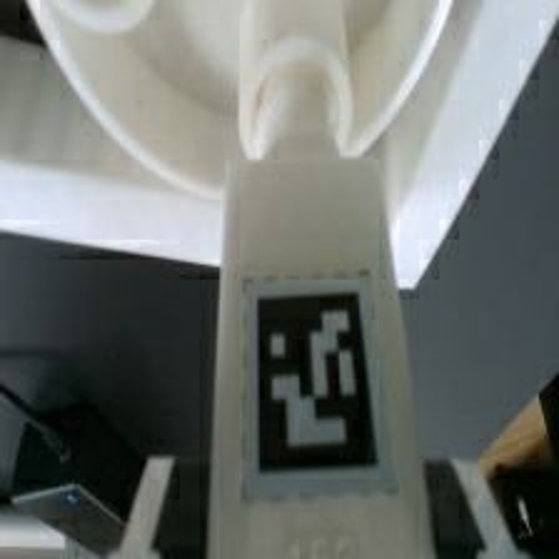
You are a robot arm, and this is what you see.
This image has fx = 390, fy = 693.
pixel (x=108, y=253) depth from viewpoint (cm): 18.6
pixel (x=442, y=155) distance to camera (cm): 11.9
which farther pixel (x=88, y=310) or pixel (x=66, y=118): pixel (x=88, y=310)
